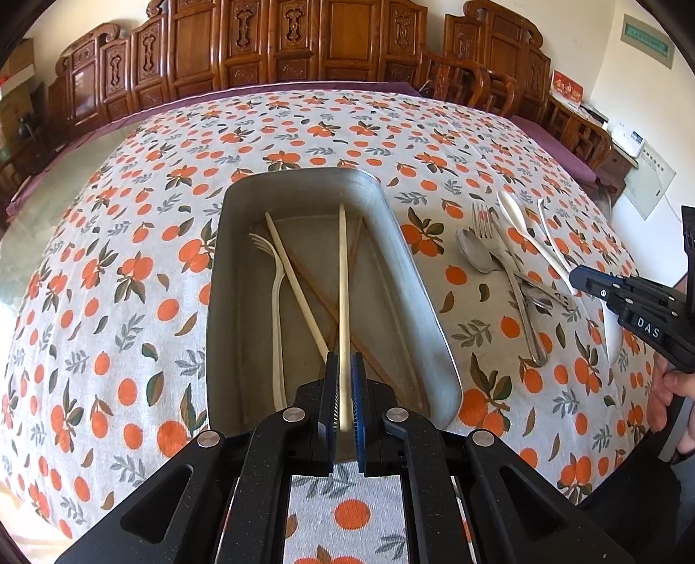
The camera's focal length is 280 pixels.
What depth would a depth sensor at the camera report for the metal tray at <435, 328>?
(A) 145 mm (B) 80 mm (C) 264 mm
A
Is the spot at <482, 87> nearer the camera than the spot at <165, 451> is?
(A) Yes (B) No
B
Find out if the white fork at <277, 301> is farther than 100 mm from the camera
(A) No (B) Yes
B
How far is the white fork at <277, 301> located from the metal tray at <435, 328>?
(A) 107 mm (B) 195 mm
A
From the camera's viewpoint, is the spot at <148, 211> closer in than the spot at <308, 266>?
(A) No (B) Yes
A
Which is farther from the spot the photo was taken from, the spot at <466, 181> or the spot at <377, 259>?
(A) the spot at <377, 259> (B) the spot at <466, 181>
B
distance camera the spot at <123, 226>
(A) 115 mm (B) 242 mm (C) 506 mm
B
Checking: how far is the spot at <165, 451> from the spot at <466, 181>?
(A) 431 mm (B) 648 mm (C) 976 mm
A
